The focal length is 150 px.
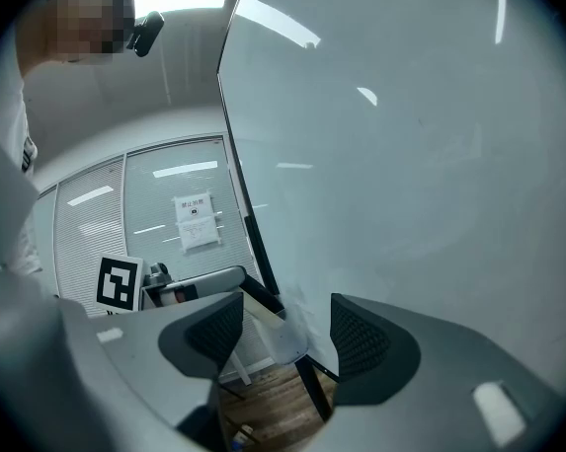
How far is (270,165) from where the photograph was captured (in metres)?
0.199

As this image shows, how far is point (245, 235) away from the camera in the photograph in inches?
51.33

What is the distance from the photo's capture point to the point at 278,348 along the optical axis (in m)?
0.188

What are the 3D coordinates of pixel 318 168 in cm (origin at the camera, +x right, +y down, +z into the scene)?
(3.2, -5.2, 12.7)

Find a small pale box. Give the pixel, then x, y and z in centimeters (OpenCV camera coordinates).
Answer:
[290,346], at (1.1, 18.2, 18.8)

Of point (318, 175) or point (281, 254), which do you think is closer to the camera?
point (318, 175)

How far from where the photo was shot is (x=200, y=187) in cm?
124.3

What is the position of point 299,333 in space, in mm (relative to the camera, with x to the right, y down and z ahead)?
(25, 166, 201)

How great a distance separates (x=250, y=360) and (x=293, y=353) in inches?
54.19

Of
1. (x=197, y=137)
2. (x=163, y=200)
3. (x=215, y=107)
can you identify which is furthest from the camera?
(x=215, y=107)

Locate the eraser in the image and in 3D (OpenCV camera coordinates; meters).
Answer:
(265,314), at (-0.025, 0.125, 0.193)

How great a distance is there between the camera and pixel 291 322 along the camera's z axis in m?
0.201

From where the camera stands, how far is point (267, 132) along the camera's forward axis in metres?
0.185

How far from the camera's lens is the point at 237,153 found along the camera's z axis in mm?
309

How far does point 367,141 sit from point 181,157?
167.6cm

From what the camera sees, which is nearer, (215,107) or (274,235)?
(274,235)

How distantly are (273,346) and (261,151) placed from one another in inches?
11.74

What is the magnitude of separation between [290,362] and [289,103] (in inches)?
13.80

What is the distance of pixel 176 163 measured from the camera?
3.946 ft
